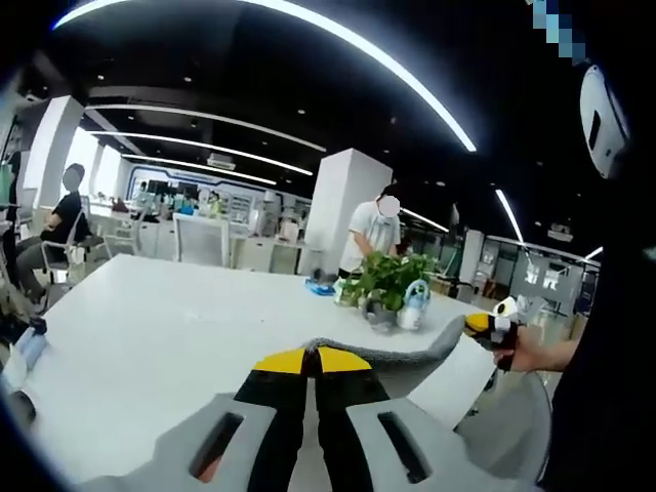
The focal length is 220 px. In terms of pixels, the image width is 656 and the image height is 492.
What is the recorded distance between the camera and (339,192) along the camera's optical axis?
3.660m

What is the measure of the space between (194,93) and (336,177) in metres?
2.984

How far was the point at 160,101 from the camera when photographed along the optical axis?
2.405 metres

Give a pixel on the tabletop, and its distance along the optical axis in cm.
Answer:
(154, 328), 40.9 cm

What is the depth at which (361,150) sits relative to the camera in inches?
145.28

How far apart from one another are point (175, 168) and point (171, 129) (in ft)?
5.507

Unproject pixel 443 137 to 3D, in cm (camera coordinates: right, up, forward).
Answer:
(180.6, 161.6, 248.0)

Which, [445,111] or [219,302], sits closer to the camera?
[219,302]

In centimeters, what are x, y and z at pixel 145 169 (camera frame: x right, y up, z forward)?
(-517.5, 235.5, 457.8)

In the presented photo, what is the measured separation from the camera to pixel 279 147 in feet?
14.519

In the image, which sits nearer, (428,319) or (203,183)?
(428,319)

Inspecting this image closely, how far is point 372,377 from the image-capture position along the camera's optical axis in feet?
0.239

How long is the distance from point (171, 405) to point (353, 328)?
0.641m

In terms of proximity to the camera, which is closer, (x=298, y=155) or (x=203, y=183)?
(x=298, y=155)

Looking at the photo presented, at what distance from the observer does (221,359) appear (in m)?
0.407

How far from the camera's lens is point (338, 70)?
1833 millimetres

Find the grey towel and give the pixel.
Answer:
[395,355]

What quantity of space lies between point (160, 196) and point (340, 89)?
5.123m

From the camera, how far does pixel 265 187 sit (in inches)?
234.67
